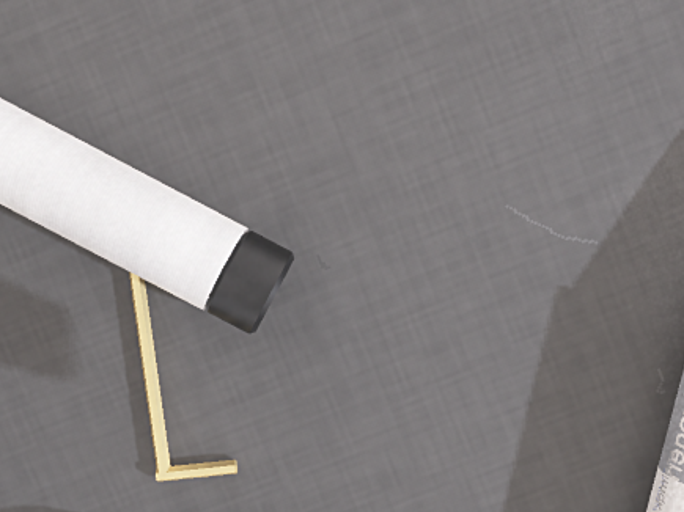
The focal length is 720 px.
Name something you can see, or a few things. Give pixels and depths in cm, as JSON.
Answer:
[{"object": "hex key", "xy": [156, 401], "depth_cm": 15.4}]

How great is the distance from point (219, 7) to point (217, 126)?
2.5 cm

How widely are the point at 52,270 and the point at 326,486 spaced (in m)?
0.08

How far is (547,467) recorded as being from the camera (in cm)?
16.0

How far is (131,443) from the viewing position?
6.21 inches

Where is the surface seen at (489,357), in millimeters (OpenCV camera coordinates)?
(32, 22, 158)

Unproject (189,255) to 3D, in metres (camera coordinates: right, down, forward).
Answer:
(-0.029, 0.000, 0.136)

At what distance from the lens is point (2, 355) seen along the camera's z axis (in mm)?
155

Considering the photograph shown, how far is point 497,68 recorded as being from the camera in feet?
0.50

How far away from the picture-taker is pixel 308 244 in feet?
0.51

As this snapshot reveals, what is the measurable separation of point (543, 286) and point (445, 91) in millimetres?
46

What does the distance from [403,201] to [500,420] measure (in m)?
0.05

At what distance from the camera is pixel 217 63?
15.1 centimetres

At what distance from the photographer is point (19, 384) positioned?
0.512 ft

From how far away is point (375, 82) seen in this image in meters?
0.15
